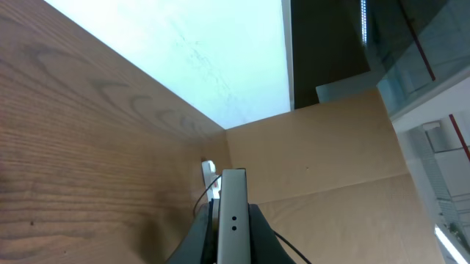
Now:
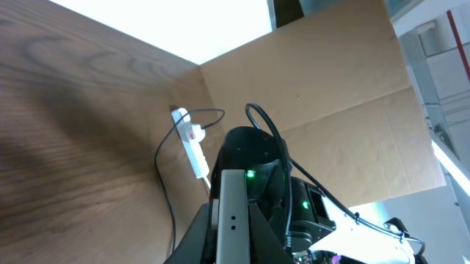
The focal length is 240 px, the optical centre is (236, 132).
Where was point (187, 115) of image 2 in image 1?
[213, 167]
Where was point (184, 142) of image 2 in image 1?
[207, 189]
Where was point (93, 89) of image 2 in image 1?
[158, 134]
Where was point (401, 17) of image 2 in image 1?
[405, 115]
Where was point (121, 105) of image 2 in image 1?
[171, 149]
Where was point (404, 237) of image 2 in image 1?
out of view
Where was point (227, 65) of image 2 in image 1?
[249, 133]
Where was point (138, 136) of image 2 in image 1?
[178, 175]
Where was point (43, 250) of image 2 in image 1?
[117, 235]
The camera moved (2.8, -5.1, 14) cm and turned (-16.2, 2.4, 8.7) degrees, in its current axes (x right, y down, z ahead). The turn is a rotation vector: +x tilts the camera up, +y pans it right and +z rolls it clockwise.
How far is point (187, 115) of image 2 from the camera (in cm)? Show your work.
Match in image 1: (213, 167)
Lens distortion: small
Corrected for the turn = (213, 167) rotated by (16.2, -2.4, -8.7) degrees = (203, 103)
Shift in x = 203 - 187 = 16 px
Pixels from centre = 203 - 236 = -33 px
Depth = (focal length · move right - pixels from centre · move ahead) / shift = (240 · 2.8 - (-33) · 14) / 16 = (672 - (-462)) / 16 = 1134 / 16 = 70.9 cm
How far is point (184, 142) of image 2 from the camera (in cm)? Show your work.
Match in image 1: (207, 189)
Lens distortion: small
Corrected for the turn = (207, 189) rotated by (16.2, -2.4, -8.7) degrees = (201, 125)
Shift in x = 201 - 184 = 17 px
Pixels from centre = 201 - 236 = -35 px
Depth = (focal length · move right - pixels from centre · move ahead) / shift = (240 · 2.8 - (-35) · 14) / 17 = (672 - (-490)) / 17 = 1162 / 17 = 68.4 cm
